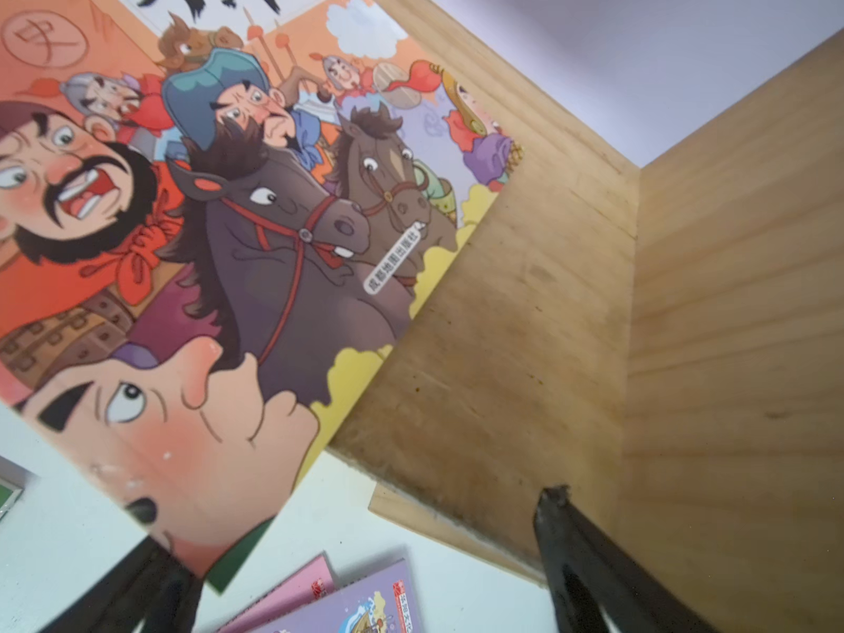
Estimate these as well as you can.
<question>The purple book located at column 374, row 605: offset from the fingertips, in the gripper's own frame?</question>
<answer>Right: 2 millimetres, down: 212 millimetres, forward: 81 millimetres</answer>
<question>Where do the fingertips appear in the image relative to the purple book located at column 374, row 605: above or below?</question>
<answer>Above</answer>
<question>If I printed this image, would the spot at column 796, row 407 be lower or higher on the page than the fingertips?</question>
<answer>Higher</answer>
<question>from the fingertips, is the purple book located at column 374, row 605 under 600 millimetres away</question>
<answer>Yes</answer>
